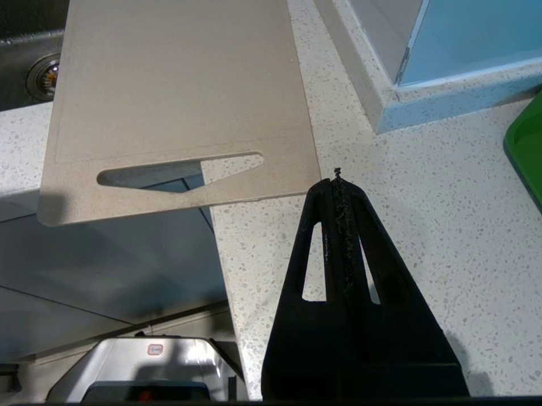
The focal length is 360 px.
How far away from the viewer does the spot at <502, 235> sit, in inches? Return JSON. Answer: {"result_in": 11.8}
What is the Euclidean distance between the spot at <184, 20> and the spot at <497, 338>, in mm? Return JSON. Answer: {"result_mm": 439}
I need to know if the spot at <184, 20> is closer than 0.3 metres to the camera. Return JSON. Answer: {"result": false}
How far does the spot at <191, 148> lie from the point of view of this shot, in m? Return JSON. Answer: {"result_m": 0.353}
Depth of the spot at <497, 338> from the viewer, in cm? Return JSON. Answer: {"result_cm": 26.4}
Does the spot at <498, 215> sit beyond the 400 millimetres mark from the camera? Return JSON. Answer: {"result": false}
